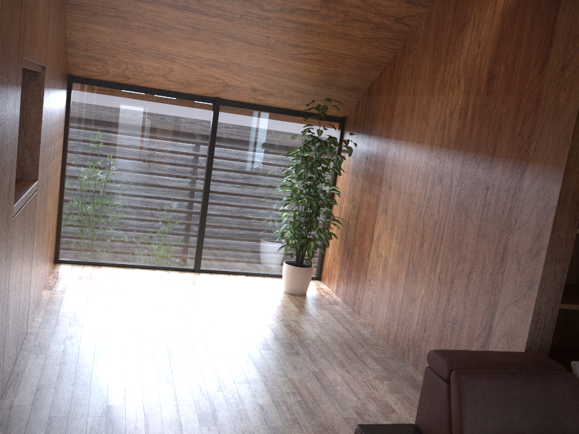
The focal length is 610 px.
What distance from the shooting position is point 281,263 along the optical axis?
574 centimetres

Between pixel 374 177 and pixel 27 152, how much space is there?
2.55m

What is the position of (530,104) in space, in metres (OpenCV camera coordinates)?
(1.22, -0.57, 3.08)

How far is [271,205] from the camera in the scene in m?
5.61

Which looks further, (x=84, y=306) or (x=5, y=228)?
(x=84, y=306)

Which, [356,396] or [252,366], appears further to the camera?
[252,366]

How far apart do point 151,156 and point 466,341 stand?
3102 mm

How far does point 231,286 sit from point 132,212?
107 cm

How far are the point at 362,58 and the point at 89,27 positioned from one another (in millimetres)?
2024

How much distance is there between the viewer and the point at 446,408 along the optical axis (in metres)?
2.53

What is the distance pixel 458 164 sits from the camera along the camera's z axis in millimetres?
3681

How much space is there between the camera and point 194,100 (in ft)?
17.2

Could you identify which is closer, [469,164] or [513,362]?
[513,362]

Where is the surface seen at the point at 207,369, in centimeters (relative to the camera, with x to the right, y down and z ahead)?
(-47, 88, 349)

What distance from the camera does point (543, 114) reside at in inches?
117

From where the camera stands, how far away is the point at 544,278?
113 inches

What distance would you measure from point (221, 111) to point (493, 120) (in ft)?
8.64

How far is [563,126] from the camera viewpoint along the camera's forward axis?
2831 millimetres

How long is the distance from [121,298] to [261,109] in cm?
203

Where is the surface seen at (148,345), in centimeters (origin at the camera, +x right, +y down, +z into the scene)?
(-86, 78, 372)

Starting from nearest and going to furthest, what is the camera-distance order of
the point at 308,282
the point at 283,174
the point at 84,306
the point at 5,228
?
the point at 5,228 < the point at 84,306 < the point at 308,282 < the point at 283,174

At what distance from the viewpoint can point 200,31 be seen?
4452 mm

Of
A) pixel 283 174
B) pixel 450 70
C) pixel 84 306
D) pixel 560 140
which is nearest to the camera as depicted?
pixel 560 140
